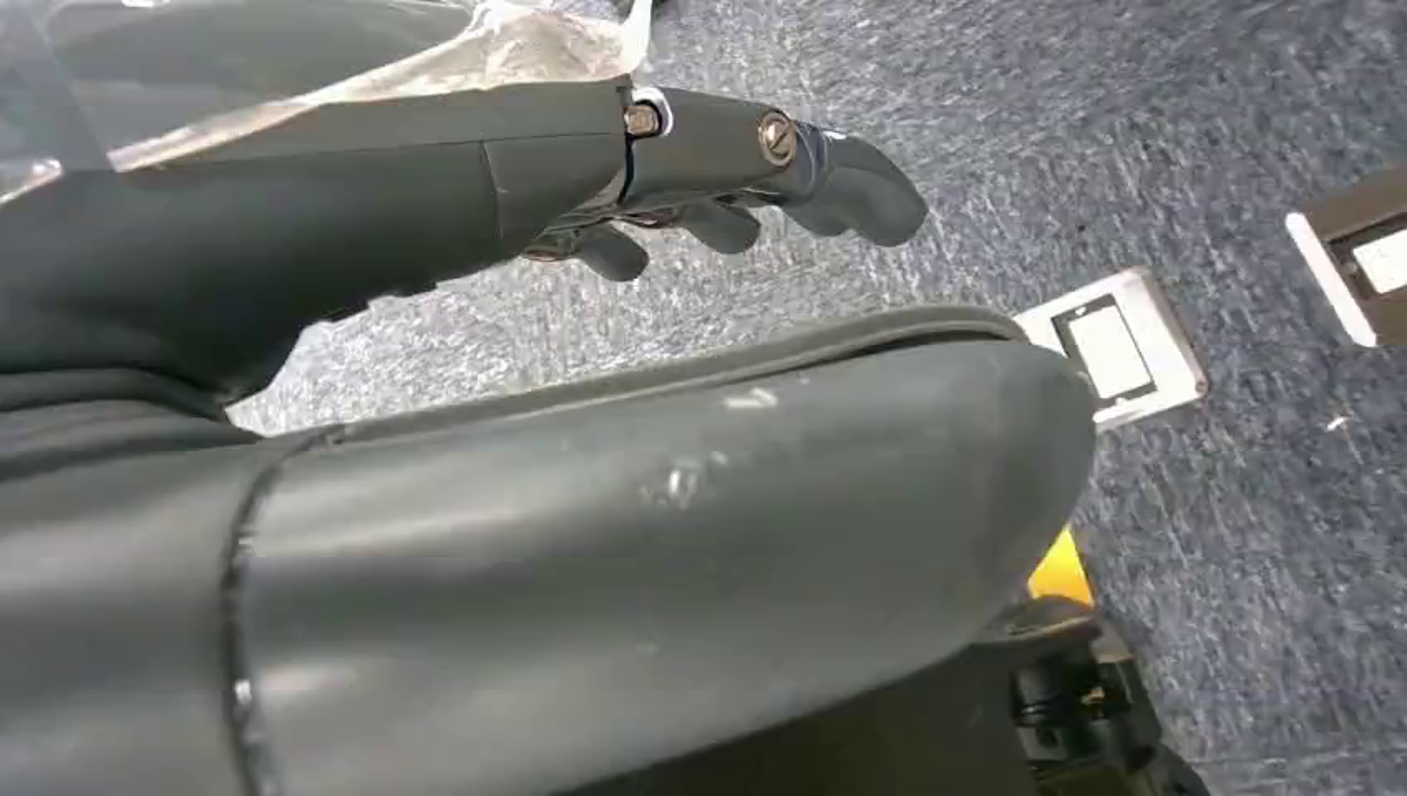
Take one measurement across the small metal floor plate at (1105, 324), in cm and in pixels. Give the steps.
Real size ≈ 12.5 cm
Opposite edges: (1081, 289), (1145, 416)
Apparent size = √((1145 - 1081)² + (416 - 289)²) = 142 px
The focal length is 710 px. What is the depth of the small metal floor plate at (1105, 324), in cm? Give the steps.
Depth = focal length × real size / apparent size = 710 × 12.5 / 142 = 62.5 cm
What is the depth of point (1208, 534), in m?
0.552
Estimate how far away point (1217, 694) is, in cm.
52.9
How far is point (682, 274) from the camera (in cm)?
84.5
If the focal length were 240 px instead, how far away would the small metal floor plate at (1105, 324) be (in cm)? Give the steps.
Depth = focal length × real size / apparent size = 240 × 12.5 / 142 = 21.1 cm
